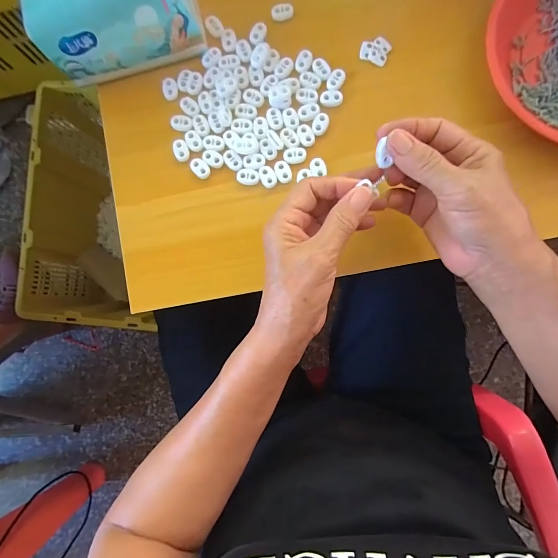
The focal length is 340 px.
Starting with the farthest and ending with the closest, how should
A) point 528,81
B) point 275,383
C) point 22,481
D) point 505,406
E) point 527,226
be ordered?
point 22,481 > point 505,406 > point 528,81 > point 275,383 > point 527,226

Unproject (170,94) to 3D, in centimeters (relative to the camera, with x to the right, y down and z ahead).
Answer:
(-11.1, -18.9, 34.5)

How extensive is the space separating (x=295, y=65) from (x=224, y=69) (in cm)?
7.2

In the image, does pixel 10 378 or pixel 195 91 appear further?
pixel 10 378

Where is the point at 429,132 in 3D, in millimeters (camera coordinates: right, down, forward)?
(110, -107, 248)

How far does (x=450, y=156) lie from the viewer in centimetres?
25.1

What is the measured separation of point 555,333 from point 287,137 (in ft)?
0.911

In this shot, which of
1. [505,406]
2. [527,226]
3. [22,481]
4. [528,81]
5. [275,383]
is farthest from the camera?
[22,481]

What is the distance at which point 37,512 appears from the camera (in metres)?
0.661

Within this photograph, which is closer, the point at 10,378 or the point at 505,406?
the point at 505,406

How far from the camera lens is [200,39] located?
327 millimetres

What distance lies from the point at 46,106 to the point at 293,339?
73.7 centimetres

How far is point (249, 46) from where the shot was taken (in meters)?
0.344

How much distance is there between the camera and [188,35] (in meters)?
0.320

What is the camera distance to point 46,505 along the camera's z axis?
68.7 centimetres

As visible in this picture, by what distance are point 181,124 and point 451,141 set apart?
9.85 inches

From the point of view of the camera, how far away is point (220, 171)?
0.341 m

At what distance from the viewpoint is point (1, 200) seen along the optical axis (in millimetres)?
894

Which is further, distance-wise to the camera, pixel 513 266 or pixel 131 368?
pixel 131 368

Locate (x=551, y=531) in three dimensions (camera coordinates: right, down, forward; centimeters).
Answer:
(27.6, 25.7, 33.9)

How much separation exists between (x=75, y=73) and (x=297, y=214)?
274mm

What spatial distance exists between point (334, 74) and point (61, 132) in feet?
2.071

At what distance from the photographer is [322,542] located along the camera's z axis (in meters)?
0.198
